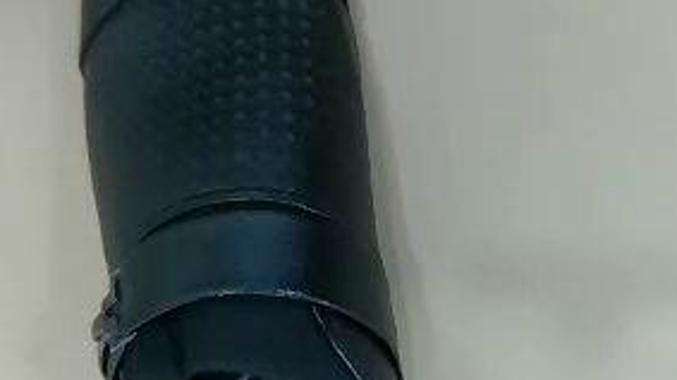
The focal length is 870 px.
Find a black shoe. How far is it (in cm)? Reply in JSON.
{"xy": [249, 323], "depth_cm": 18.8}
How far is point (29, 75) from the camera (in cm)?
27.6
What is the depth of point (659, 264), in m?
0.275
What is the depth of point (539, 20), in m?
0.258
